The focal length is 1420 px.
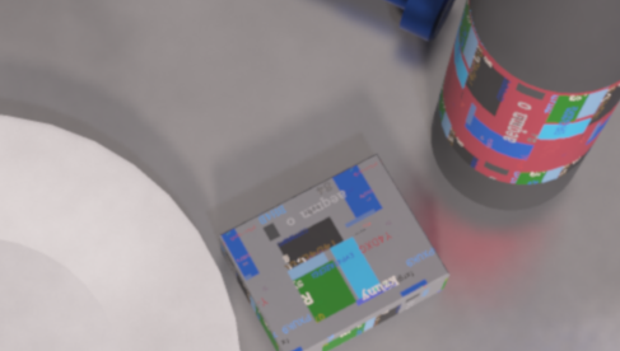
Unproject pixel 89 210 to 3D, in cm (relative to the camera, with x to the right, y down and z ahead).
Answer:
(-10.4, 1.7, 67.3)

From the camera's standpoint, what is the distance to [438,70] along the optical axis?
2.349ft

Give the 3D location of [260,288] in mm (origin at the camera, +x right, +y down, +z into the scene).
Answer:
(-23, 51, 647)

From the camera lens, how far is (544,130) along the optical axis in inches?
23.18

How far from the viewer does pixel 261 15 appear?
724 millimetres

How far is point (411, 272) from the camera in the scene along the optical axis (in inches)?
25.63

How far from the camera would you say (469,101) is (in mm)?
605

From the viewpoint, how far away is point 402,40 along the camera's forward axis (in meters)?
0.721

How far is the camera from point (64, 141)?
673 millimetres

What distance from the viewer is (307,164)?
698 mm

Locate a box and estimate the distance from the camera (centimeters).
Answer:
[332, 262], 65.2 centimeters
